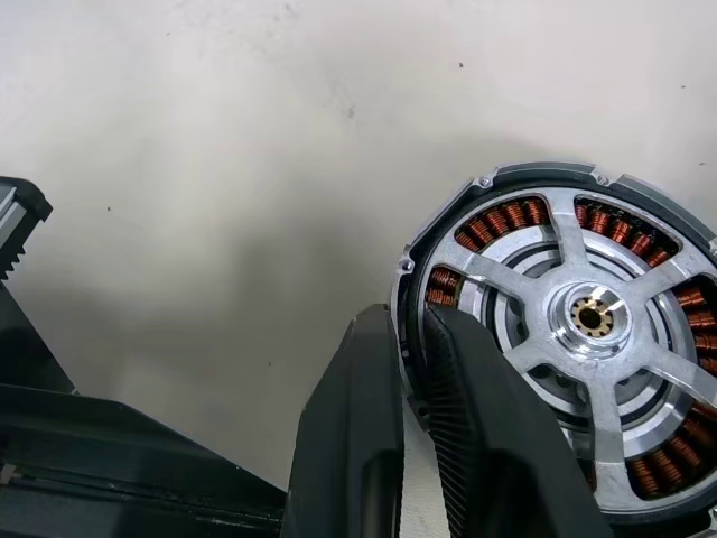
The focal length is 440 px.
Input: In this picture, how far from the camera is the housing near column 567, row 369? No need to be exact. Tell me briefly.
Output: The distance between the lens and the housing near column 567, row 369 is 9 cm.
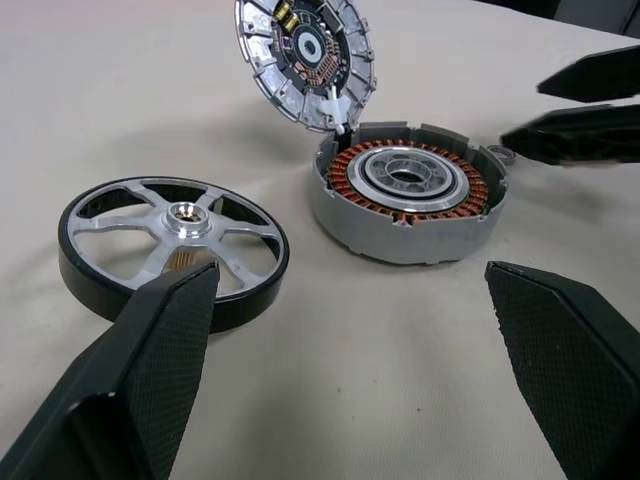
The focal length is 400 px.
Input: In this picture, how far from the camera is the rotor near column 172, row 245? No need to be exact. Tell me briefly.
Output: The distance between the lens and the rotor near column 172, row 245 is 14 cm.
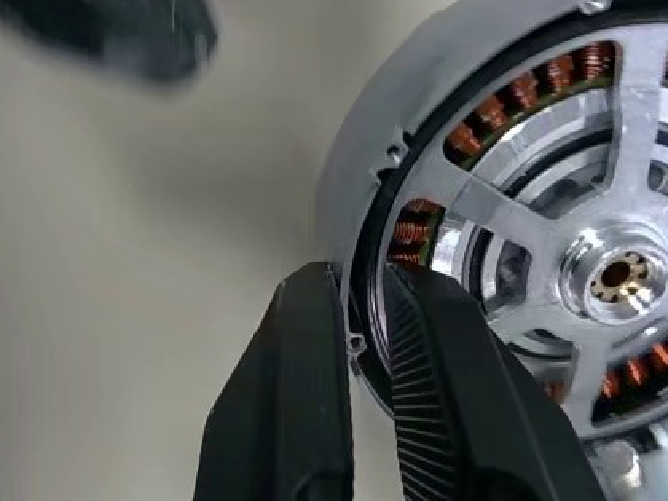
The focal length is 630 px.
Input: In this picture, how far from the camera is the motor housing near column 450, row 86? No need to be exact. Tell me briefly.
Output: The distance between the lens and the motor housing near column 450, row 86 is 9 cm.
